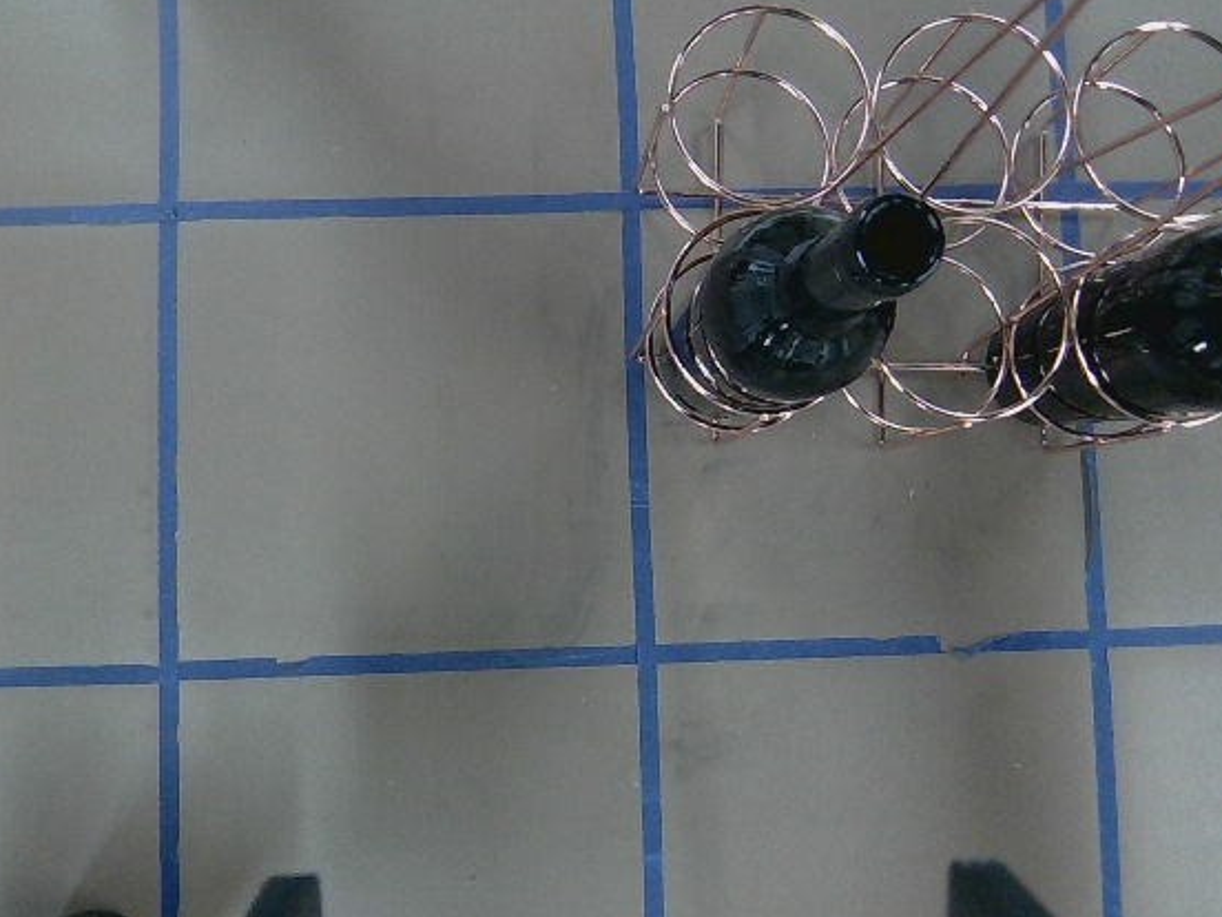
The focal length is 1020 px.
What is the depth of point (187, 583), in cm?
52.5
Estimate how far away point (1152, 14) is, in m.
0.559
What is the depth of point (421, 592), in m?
0.528
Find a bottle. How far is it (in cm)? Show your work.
Pixel: (795, 302)
Edges: (730, 241), (884, 341)
Size in pixels = √((884 − 730)² + (341 − 241)²) = 184 px
Actual size ≈ 6.6 cm
Depth = focal length × actual size ÷ size in pixels = 1020 × 6.6 ÷ 184 = 36.6 cm
